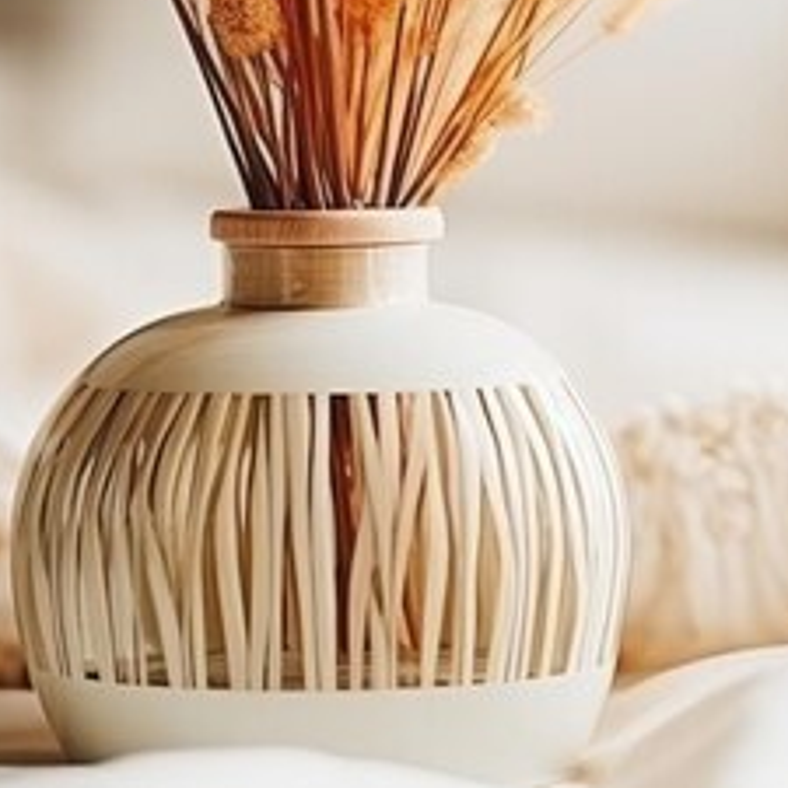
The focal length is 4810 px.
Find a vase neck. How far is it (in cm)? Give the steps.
Location: (323, 257)
Edge pixels: (225, 260), (425, 253)
Apparent span = √((425 − 225)² + (260 − 253)²) = 200 px
Actual span ≈ 4.9 cm
Depth = focal length × actual span / apparent span = 4810 × 4.9 / 200 = 117.8 cm
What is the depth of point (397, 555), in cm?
114.6
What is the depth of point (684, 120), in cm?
196.9
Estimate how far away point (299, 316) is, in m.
1.166
